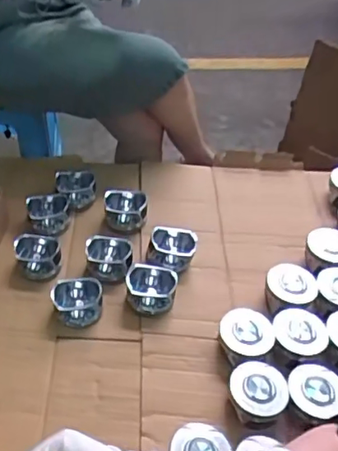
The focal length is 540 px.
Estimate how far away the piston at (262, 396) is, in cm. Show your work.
Edges: (258, 361), (258, 423)
Actual size ≈ 8.6 cm
Apparent size = 423 - 361 = 62 px
Depth = focal length * actual size / apparent size = 540 * 8.6 / 62 = 74.9 cm
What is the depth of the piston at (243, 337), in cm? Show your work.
Edges: (235, 308), (235, 366)
Actual size ≈ 8.6 cm
Apparent size = 366 - 308 = 58 px
Depth = focal length * actual size / apparent size = 540 * 8.6 / 58 = 80.1 cm
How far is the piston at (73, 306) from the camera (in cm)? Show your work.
Edges: (50, 298), (102, 298)
Actual size ≈ 8.3 cm
Apparent size = 102 - 50 = 52 px
Depth = focal length * actual size / apparent size = 540 * 8.3 / 52 = 86.2 cm
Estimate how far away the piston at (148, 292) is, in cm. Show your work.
Edges: (124, 282), (178, 282)
Actual size ≈ 8.3 cm
Apparent size = 178 - 124 = 54 px
Depth = focal length * actual size / apparent size = 540 * 8.3 / 54 = 83.0 cm
